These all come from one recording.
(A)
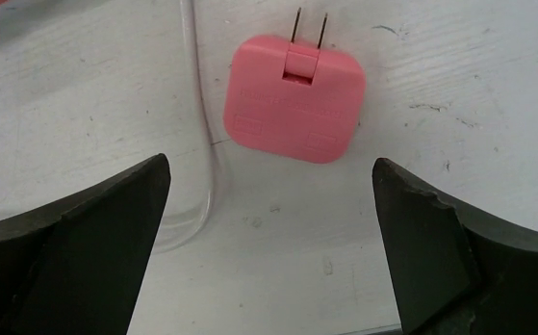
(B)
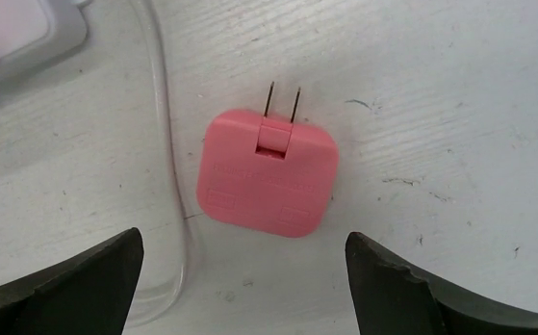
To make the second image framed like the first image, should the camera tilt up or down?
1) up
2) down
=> 2)
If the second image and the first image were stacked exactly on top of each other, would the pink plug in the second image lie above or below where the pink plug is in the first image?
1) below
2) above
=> 1)
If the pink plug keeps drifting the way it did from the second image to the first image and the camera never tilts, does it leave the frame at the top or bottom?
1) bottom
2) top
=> 2)
